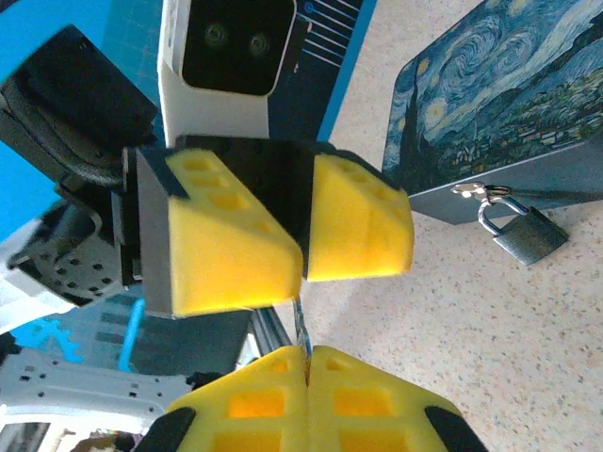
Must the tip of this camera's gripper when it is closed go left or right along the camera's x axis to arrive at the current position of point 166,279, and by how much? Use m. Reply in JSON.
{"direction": "left", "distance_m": 0.040}

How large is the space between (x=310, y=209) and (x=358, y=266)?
1.47 inches

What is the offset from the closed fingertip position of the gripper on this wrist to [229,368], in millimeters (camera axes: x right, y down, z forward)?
(-168, 280, 739)

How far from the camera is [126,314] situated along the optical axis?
0.739 meters

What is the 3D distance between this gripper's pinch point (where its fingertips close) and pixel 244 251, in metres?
0.033

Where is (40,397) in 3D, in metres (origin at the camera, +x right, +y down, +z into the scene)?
(-0.266, 0.171, 0.371)

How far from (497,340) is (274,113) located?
0.595 meters

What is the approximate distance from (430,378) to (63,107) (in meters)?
0.311

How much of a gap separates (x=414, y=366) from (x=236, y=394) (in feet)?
0.939

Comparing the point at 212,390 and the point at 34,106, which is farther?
the point at 34,106

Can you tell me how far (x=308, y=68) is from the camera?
28.49 inches

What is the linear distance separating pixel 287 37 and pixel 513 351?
0.233 m

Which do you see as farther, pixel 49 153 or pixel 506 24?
pixel 506 24

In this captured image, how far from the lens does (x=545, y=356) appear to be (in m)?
0.221

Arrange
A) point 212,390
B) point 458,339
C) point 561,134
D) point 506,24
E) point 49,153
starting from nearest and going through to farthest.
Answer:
point 212,390
point 561,134
point 49,153
point 506,24
point 458,339

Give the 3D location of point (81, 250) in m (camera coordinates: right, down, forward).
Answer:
(-0.135, 0.012, 0.223)

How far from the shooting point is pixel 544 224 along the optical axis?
0.223 meters

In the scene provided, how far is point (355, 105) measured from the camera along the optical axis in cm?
59.3

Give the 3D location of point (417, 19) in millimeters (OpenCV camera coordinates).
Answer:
(150, -275, 476)

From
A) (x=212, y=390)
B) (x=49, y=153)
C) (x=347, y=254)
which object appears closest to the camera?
(x=212, y=390)

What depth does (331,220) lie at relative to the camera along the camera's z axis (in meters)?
0.151

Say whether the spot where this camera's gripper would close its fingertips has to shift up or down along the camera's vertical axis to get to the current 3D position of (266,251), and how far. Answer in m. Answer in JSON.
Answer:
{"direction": "up", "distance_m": 0.029}

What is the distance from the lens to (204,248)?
9.5cm

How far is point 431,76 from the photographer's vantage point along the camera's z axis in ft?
0.907

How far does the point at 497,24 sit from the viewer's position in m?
0.225

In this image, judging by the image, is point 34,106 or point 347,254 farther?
point 34,106

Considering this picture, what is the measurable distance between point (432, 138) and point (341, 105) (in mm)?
425
